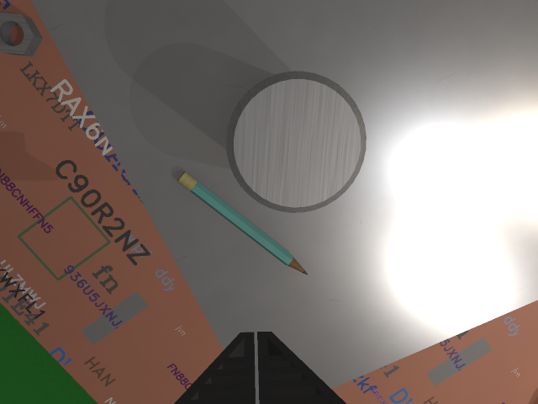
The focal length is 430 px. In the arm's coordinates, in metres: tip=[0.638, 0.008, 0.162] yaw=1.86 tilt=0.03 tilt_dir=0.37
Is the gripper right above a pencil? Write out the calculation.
Pencil: at (239, 221)
Going straight down, the gripper lands at: (252, 208)
Gap right in the picture ≈ -0.011 m
Gap up in the picture ≈ -0.008 m
Picture right, in the arm's axes = (cos(yaw), sin(yaw)) = (cos(1.86), sin(1.86)) = (-0.285, 0.958)
Picture up, in the arm's axes = (-sin(yaw), cos(yaw)) = (-0.958, -0.285)
Move = gap right × picture right + gap up × picture up = -0.011 × (-0.285, 0.958) + (-0.008) × (-0.958, -0.285) = (0.011, -0.008) m
Goal = tip + move = (0.638, 0.008) + (0.011, -0.008) = (0.649, 0.000) m
Distance to move = √(0.011² + (-0.008)²) = 0.014 m
Lined up (within 0.02 m)? 0.014 < 0.02, so yes
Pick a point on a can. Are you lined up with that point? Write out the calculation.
Can: at (296, 141)
Going straight down, the gripper lands at: (252, 208)
Gap right in the picture ≈ 0.023 m
Gap up in the picture ≈ 0.062 m
Picture right, in the arm's axes = (cos(yaw), sin(yaw)) = (cos(1.86), sin(1.86)) = (-0.285, 0.958)
Picture up, in the arm's axes = (-sin(yaw), cos(yaw)) = (-0.958, -0.285)
Move = gap right × picture right + gap up × picture up = 0.023 × (-0.285, 0.958) + 0.062 × (-0.958, -0.285) = (-0.066, 0.004) m
Goal = tip + move = (0.638, 0.008) + (-0.066, 0.004) = (0.572, 0.012) m
Distance to move = √((-0.066)² + 0.004²) = 0.066 m
Lined up (within 0.02 m)? 0.066 ≥ 0.02, so no
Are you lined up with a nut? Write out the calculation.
Nut: at (29, 34)
Going straight down, the gripper lands at: (252, 208)
Gap right in the picture ≈ -0.151 m
Gap up in the picture ≈ 0.128 m
Picture right, in the arm's axes = (cos(yaw), sin(yaw)) = (cos(1.86), sin(1.86)) = (-0.285, 0.958)
Picture up, in the arm's axes = (-sin(yaw), cos(yaw)) = (-0.958, -0.285)
Move = gap right × picture right + gap up × picture up = -0.151 × (-0.285, 0.958) + 0.128 × (-0.958, -0.285) = (-0.080, -0.181) m
Goal = tip + move = (0.638, 0.008) + (-0.080, -0.181) = (0.558, -0.173) m
Distance to move = √((-0.080)² + (-0.181)²) = 0.198 m
Lined up (within 0.02 m)? 0.198 ≥ 0.02, so no
